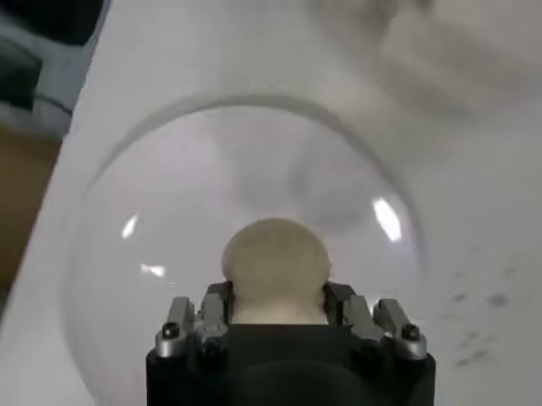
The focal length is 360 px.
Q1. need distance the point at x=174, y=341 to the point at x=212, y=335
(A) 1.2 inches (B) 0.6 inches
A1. (B)

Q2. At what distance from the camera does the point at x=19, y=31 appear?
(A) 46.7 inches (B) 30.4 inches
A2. (B)

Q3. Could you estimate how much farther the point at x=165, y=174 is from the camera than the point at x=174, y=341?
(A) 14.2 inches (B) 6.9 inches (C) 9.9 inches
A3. (B)

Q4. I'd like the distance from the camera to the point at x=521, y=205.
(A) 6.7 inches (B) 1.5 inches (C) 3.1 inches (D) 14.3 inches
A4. (D)

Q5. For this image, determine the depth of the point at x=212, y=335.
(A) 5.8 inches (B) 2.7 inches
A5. (A)

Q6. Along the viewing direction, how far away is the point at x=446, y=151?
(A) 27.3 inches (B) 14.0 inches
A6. (B)

